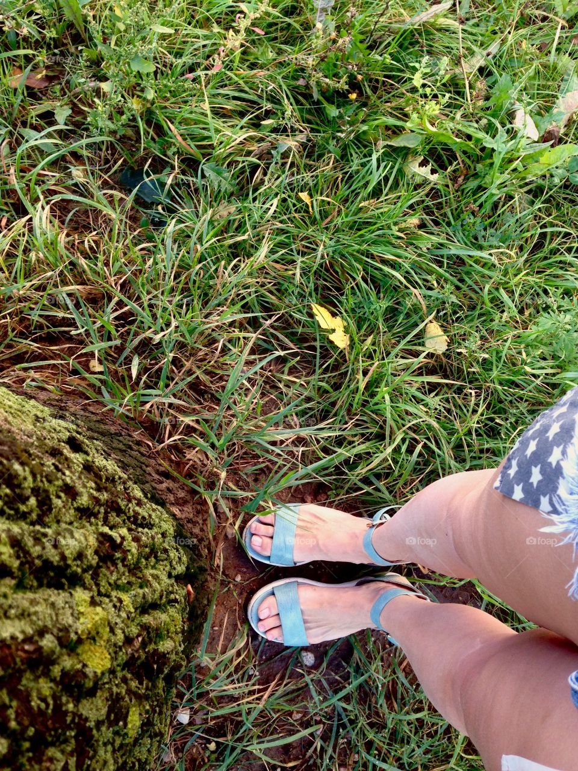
Distance of the yellow fallen leaf at 332,324 from the lens? (Unit: metres) Reply in plain English. The depth is 0.847 meters.
Distance of the teal sandal at 294,608 from the lens? (Unit: metres) Reply in plain English. The depth is 0.829 meters.
Distance of the point at 508,41 from the lens? (Unit: metres) Reply in plain English. The depth is 0.943 meters.
Distance of the point at 575,3 from the lens? (Unit: metres) Reply in plain English. The depth is 0.981 meters.
Distance of the point at 234,275 from the lens? (Unit: metres) Reply in plain English. The depth is 0.818 meters.
